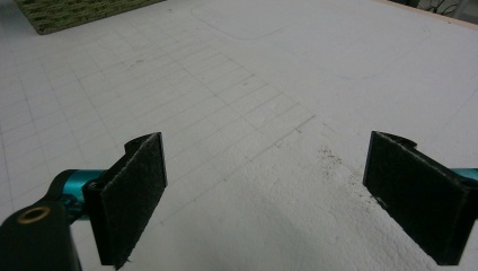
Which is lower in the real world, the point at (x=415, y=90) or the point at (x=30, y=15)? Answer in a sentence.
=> The point at (x=415, y=90) is lower.
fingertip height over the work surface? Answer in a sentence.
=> I'd estimate 5.7 centimeters.
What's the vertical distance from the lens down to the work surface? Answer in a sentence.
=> It's 14.5 centimeters up.
